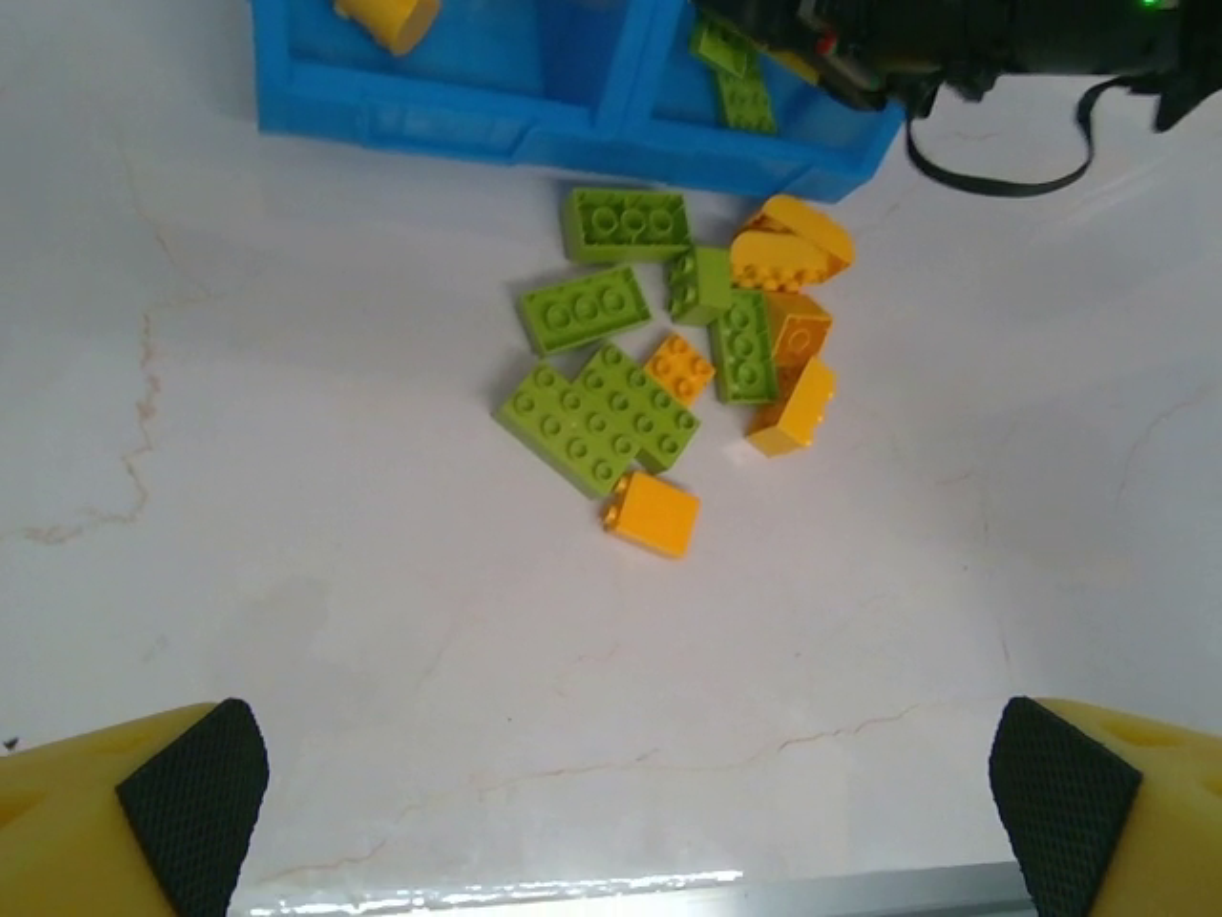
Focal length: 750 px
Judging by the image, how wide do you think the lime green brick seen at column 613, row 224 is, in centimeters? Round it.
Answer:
4
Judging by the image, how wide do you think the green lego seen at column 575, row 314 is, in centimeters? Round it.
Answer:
3
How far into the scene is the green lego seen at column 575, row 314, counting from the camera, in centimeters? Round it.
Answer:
37
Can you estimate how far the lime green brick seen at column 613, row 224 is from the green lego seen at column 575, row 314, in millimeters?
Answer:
51
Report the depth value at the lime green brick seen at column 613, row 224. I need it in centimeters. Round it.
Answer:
38
